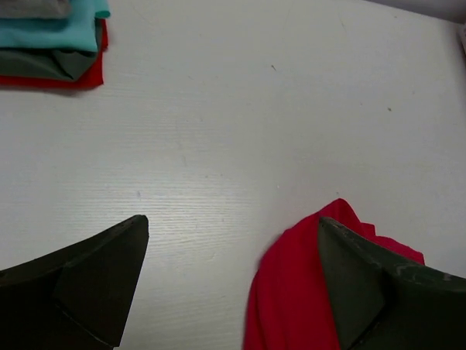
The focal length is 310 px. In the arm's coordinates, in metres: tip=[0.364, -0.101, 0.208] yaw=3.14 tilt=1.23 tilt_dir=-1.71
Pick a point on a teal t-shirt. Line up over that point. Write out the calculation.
Teal t-shirt: pixel (73, 34)
Spot straight below the gripper: (174, 258)
Gap right in the image ≈ -0.126 m
Gap up in the image ≈ 0.217 m
Image right, in the arm's axes = (cos(yaw), sin(yaw)) = (cos(3.14), sin(3.14)) = (-1.000, 0.002)
Image up, in the arm's axes = (-sin(yaw), cos(yaw)) = (-0.002, -1.000)
Move = gap right × image right + gap up × image up = -0.126 × (-1.000, 0.002) + 0.217 × (-0.002, -1.000) = (0.126, -0.217) m
New position = tip + move = (0.364, -0.101) + (0.126, -0.217) = (0.490, -0.318) m
Distance to move = √(0.126² + (-0.217)²) = 0.251 m
Lined up before moving (within 0.02 m)? 0.251 ≥ 0.02, so no
